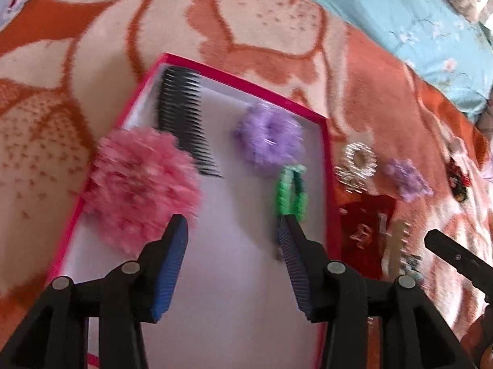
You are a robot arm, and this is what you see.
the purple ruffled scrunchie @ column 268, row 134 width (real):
2.6 in
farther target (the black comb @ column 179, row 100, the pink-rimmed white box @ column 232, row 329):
the black comb
